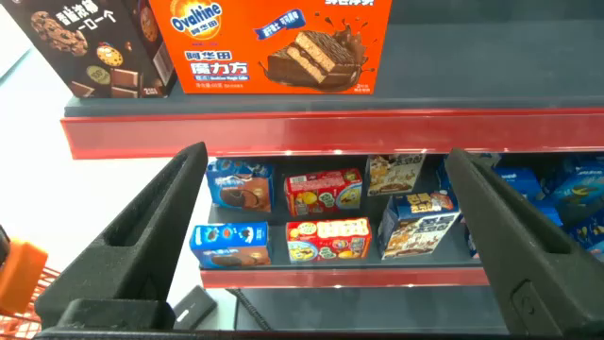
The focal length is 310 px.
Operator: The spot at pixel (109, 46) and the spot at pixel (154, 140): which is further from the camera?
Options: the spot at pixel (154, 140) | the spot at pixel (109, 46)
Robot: the spot at pixel (154, 140)
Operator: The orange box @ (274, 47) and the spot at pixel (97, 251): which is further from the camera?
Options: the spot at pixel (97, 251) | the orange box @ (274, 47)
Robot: the orange box @ (274, 47)
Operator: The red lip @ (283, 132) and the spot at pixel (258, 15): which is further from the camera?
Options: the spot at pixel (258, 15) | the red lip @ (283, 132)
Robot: the red lip @ (283, 132)
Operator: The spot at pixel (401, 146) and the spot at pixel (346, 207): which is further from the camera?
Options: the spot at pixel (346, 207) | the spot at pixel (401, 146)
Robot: the spot at pixel (346, 207)
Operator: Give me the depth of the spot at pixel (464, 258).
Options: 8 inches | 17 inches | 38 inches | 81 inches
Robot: 17 inches
